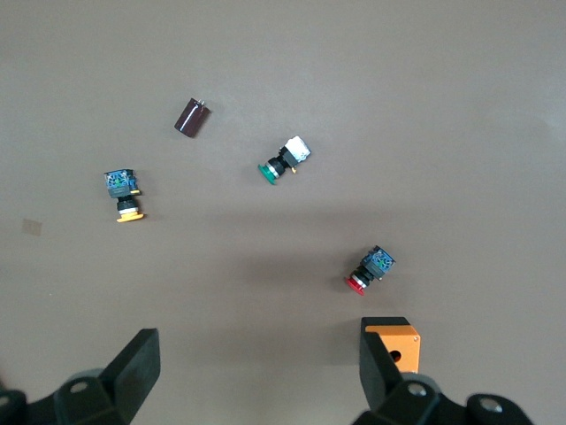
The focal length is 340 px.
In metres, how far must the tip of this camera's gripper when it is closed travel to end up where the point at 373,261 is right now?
0.40

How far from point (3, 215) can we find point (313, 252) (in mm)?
504

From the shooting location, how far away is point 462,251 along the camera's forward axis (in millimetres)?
563

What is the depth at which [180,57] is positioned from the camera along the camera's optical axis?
508 mm

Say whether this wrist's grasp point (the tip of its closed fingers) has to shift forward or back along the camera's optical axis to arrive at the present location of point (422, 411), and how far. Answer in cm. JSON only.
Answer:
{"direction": "back", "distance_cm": 6.8}

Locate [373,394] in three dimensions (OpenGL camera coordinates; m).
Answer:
(0.033, -0.067, -0.127)

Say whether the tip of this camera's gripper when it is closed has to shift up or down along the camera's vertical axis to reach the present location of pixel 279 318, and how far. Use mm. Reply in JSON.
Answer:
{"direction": "down", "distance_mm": 117}

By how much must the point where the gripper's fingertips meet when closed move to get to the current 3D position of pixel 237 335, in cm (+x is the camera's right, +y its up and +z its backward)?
(-7.1, -14.8, -42.2)

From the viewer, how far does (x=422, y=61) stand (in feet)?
1.68

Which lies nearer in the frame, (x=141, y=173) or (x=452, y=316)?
(x=141, y=173)

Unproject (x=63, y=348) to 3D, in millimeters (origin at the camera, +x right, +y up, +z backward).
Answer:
(-385, -233, -588)

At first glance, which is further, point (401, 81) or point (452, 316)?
point (452, 316)

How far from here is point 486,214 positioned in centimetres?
55.3

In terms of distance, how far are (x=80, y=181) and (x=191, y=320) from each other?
29.0cm

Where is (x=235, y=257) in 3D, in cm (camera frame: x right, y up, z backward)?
(-8.1, -7.1, -56.2)

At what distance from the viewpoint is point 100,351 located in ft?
1.93

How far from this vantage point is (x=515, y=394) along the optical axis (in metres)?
0.61

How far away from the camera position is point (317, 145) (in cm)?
53.2

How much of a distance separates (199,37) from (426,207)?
1.435 feet

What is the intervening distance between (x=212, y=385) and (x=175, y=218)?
0.30m

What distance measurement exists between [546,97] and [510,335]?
0.40m

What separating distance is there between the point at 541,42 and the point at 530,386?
576mm

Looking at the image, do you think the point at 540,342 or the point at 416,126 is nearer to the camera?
the point at 416,126

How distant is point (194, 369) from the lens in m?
0.60

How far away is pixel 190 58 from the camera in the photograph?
509mm
